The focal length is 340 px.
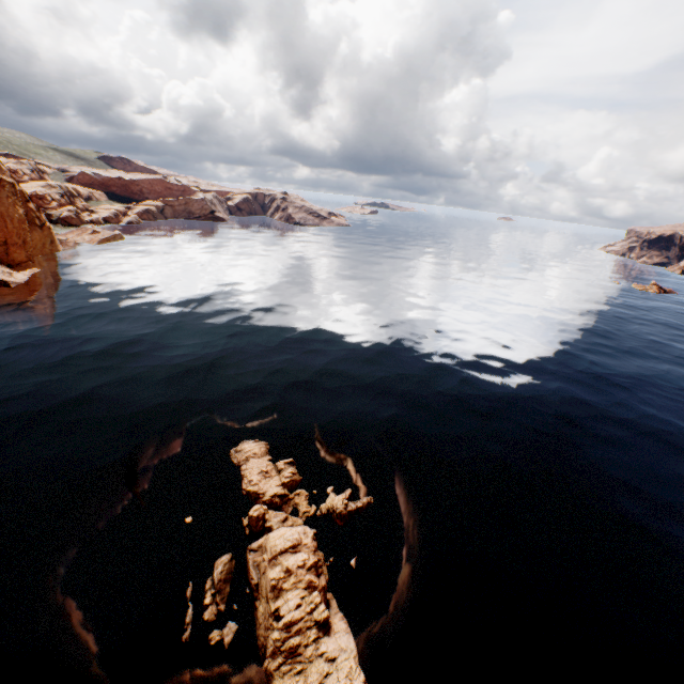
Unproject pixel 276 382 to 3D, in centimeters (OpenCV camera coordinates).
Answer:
(-607, 370, 3161)

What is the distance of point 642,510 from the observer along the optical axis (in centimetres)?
2222

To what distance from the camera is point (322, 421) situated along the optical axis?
2709 cm

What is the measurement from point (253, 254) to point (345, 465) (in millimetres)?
65990

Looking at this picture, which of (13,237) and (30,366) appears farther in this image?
(13,237)

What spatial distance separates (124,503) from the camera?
1898cm

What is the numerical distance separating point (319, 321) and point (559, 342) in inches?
1327

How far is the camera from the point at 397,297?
196 feet

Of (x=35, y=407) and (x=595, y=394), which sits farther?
(x=595, y=394)

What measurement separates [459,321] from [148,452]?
43.6 meters

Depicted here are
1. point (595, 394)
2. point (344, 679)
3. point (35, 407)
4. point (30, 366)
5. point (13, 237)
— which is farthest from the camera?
point (13, 237)

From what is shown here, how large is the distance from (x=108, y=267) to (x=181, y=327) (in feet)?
99.1

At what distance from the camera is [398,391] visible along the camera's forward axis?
3222 cm

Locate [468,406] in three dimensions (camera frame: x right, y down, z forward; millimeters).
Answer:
(11509, 5876, 31078)

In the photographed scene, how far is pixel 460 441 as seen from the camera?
26562mm

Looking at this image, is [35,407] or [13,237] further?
[13,237]

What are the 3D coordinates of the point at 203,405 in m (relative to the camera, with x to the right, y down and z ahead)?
(-11.12, 5.11, 27.48)

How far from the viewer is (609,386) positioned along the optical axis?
123 ft

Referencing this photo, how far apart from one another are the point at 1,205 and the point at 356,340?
57.5 meters

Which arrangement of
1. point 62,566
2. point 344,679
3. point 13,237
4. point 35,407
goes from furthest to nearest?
point 13,237 > point 35,407 > point 62,566 > point 344,679

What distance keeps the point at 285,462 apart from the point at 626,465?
2566 centimetres

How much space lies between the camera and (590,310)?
211 feet

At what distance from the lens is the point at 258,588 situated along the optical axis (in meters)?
15.1
